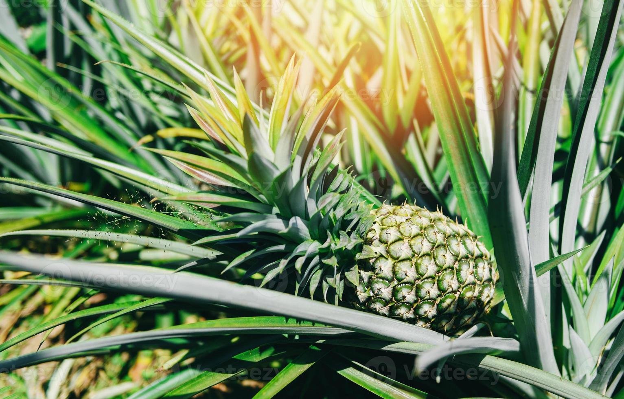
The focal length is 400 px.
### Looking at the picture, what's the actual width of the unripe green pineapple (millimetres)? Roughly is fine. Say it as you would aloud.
One hundred five millimetres

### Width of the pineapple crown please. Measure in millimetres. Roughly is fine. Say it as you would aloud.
One hundred forty-nine millimetres

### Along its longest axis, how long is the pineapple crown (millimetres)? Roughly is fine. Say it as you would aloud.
Two hundred twenty-four millimetres

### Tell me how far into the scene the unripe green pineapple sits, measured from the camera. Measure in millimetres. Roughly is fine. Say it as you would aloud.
Three hundred seventy-two millimetres

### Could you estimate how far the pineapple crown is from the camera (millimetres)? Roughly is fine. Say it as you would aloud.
Three hundred thirty-seven millimetres

